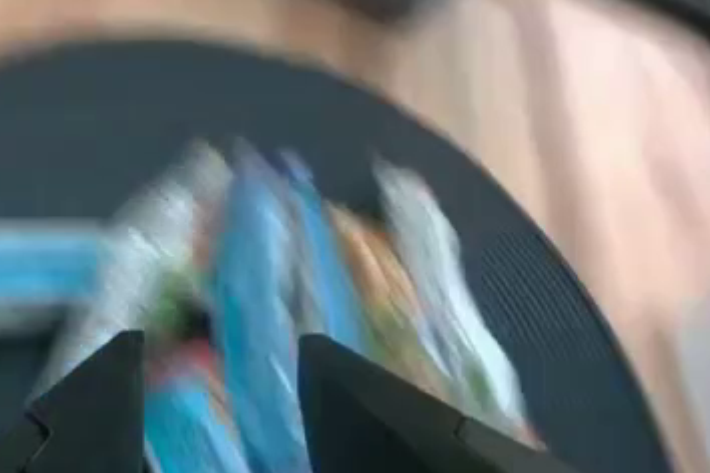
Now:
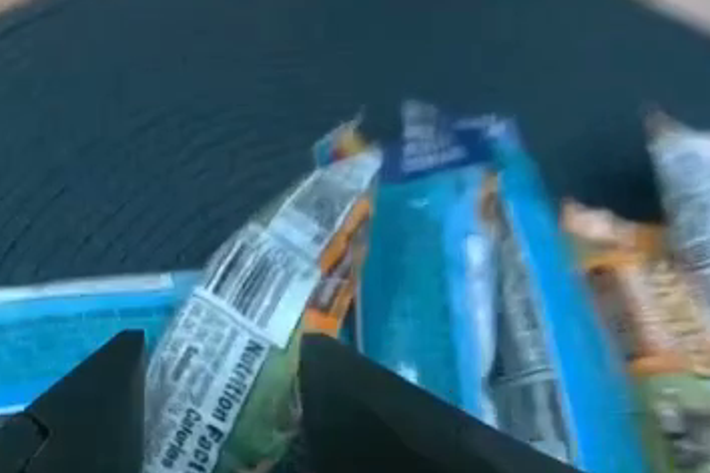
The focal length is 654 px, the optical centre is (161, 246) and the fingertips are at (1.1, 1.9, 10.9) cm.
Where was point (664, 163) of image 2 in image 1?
[388, 194]
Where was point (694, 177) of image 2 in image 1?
[402, 204]
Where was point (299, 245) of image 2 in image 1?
[183, 212]
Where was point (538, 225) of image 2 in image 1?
[316, 222]
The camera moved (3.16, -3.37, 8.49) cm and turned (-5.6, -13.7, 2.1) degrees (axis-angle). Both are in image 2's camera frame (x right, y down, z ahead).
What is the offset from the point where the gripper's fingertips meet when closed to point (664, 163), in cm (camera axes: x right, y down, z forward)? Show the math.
Match in image 1: (388, 194)
Lens distortion: too large to triangulate
Estimated depth: about 17.9 cm
Right of the camera: about 14.0 cm
Down from the camera: about -2.3 cm
Offset = (right, down, depth) - fingertips = (14.0, -2.3, 17.9) - (1.1, 1.9, 10.9) = (12.9, -4.2, 7.0) cm
Is that point where the fingertips would close? no
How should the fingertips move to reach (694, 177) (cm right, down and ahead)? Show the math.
Match in image 1: (402, 204)
Lens distortion: small
Without the rotation = (402, 204) rotated by (5.6, 13.7, -2.1) degrees = (602, 116)
Shift in x = 602 - 694 = -92 px
Pixels from centre = 602 - 161 = 441 px
Depth = (focal length * move right - pixels from centre * move ahead) / shift = (654 * 3.16 - 441 * 8.49) / (-92) = (2066.64 - 3744.09) / (-92) = -1677.45 / (-92) = 18.2 cm
Right of the camera: about 15.1 cm
Down from the camera: about -2.0 cm
Offset = (right, down, depth) - fingertips = (15.1, -2.0, 18.2) - (1.1, 1.9, 10.9) = (14.0, -3.9, 7.3) cm
Is that point where the fingertips would close? no
